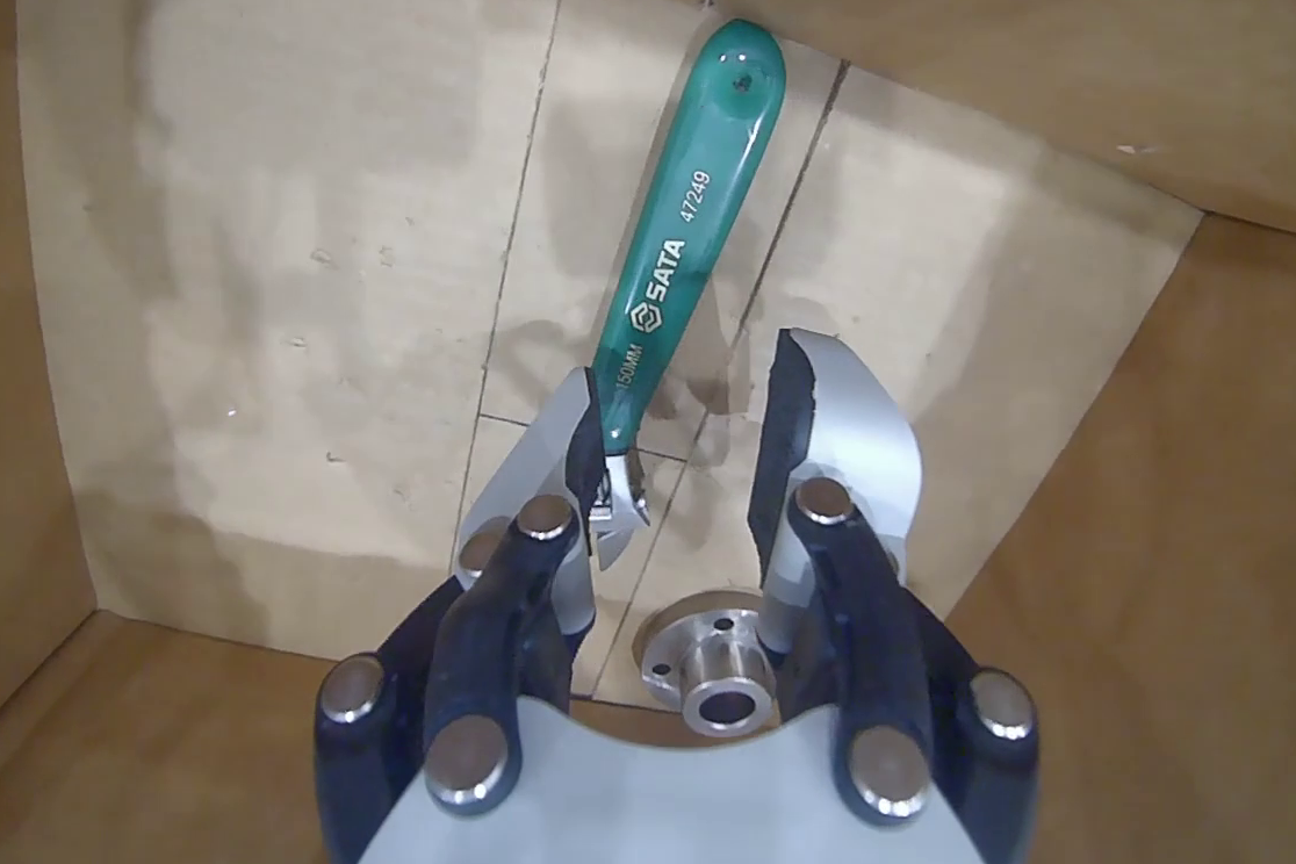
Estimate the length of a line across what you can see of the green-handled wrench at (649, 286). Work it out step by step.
Actual size ≈ 1.9 cm
Edges: (620, 277), (697, 302)
Size in the image = √((697 − 620)² + (302 − 277)²) = 81 px
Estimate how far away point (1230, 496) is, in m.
0.12
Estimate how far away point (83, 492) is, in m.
0.16
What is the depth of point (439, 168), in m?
0.12
